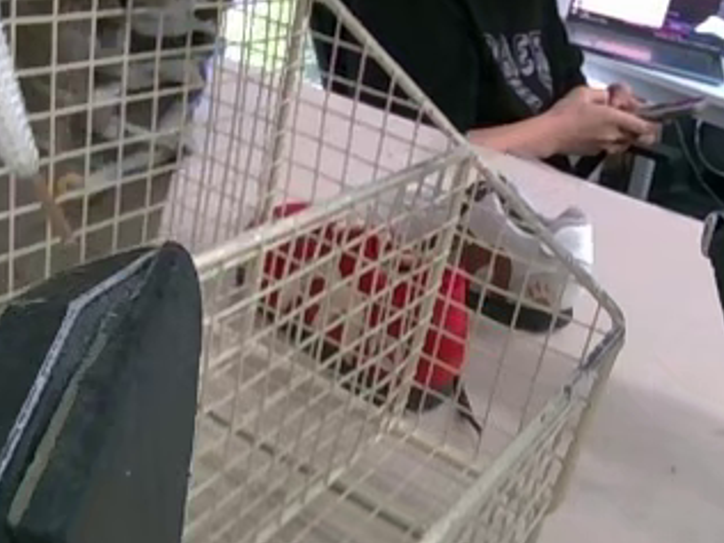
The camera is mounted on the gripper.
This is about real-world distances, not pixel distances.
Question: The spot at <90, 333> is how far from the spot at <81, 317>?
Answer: 0.002 m

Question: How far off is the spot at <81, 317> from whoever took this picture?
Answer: 0.073 m

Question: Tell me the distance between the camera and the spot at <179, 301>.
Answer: 0.090 m

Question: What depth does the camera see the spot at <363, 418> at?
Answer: 0.390 m

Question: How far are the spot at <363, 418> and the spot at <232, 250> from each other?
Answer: 0.188 m

